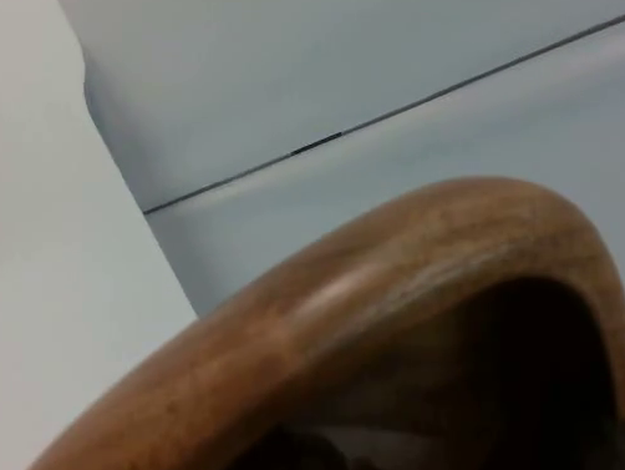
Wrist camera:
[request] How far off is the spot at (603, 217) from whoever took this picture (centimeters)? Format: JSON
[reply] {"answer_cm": 47.8}
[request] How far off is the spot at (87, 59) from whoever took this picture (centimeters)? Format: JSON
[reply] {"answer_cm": 57.7}
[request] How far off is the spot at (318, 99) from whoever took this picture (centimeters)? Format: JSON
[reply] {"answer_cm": 51.2}
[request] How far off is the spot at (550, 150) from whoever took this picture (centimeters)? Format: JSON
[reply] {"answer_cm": 47.6}
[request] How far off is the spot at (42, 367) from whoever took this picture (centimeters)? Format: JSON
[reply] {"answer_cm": 46.5}
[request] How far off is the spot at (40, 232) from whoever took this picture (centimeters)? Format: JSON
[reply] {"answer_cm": 49.5}
